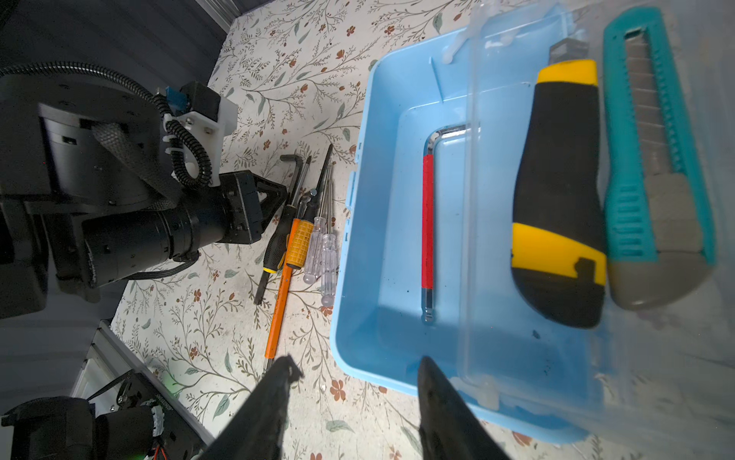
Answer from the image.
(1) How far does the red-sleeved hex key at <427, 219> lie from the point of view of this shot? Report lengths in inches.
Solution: 9.7 inches.
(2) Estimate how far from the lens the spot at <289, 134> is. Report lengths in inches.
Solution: Roughly 16.0 inches from the viewpoint.
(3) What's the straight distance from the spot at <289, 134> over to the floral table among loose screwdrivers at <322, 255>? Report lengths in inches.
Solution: Best guess: 8.2 inches.
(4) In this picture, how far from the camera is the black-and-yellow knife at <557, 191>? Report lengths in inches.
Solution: Roughly 5.3 inches.
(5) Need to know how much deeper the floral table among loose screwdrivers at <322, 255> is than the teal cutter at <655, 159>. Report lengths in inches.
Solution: Estimated 6.8 inches.
